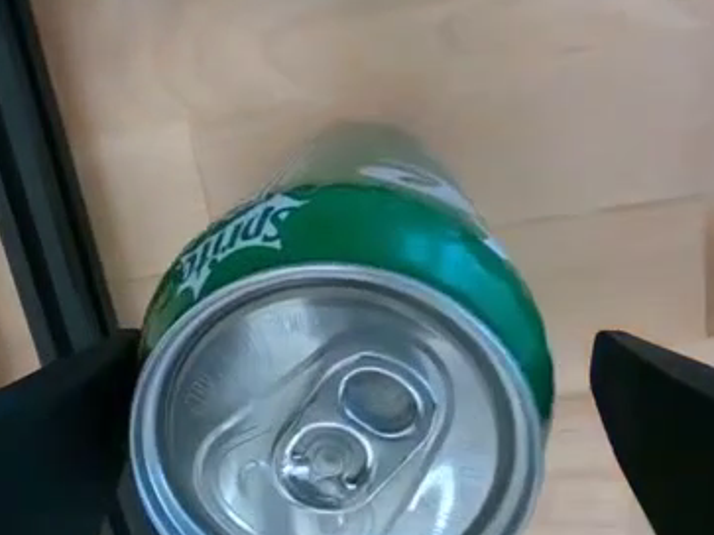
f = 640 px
Identify the one closer to the camera: the green can located at column 341, row 406 or pixel column 22, row 213. Tell me briefly.
Should be the green can located at column 341, row 406.
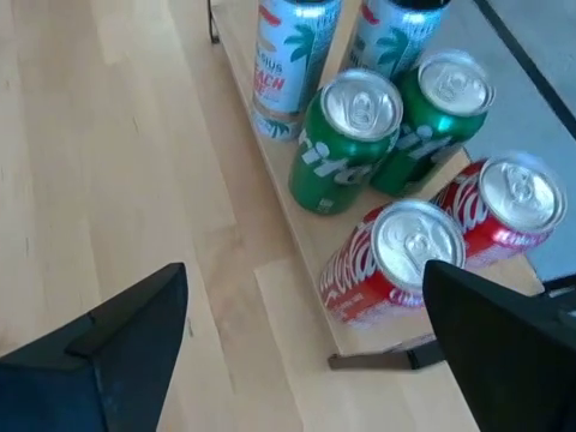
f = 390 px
Identify the one closer to the camera: pixel column 534, row 51 or the red cans located at column 394, row 259. Tell me briefly.
Should be the red cans located at column 394, row 259.
